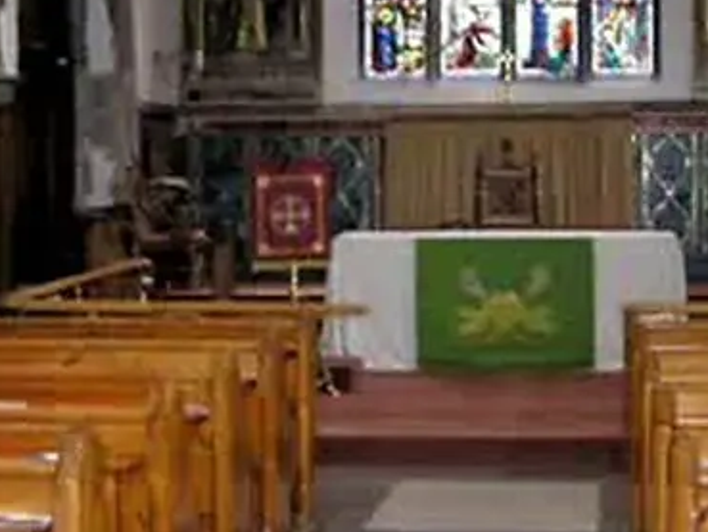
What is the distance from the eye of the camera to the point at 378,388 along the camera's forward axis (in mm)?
10468

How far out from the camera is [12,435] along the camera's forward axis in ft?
13.7

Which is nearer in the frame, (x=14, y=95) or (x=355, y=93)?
(x=14, y=95)

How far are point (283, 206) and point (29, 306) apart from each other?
2577 mm

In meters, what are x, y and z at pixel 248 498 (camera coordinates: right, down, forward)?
(-0.33, 0.74, 6.27)

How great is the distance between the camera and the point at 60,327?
704cm

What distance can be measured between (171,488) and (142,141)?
1035 cm

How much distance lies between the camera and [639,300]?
10.9m

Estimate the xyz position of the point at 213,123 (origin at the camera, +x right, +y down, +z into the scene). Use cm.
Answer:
(-115, -116, 1603)

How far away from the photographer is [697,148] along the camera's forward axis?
1576cm

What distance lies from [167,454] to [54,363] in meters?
1.22

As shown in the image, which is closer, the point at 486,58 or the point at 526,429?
the point at 526,429

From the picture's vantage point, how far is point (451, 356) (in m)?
11.0

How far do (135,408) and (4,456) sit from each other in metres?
0.59

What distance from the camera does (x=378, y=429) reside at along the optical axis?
939 centimetres

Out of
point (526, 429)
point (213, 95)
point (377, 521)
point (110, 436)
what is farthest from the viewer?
point (213, 95)

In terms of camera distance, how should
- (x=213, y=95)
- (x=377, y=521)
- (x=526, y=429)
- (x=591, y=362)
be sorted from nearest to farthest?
(x=377, y=521) → (x=526, y=429) → (x=591, y=362) → (x=213, y=95)

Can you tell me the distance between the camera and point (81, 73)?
46.6ft

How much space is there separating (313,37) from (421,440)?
25.4 feet

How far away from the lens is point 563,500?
8.02m

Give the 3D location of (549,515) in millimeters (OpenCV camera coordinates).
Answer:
(763, 970, 7651)

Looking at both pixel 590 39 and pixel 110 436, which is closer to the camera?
pixel 110 436

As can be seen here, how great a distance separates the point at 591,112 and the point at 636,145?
0.47m
